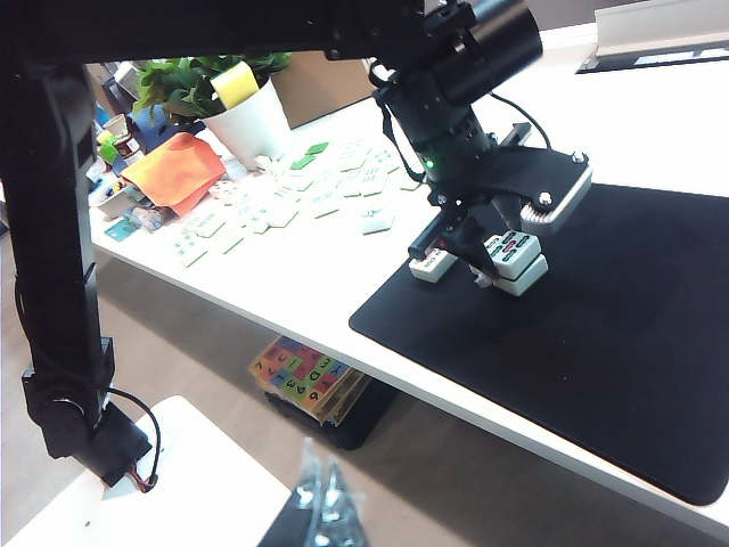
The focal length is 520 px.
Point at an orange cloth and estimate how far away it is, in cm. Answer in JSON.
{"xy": [178, 171], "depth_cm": 98.8}
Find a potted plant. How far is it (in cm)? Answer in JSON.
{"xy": [254, 130], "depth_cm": 95.7}
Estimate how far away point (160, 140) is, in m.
1.295
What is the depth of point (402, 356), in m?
0.506
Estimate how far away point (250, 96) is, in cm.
92.9
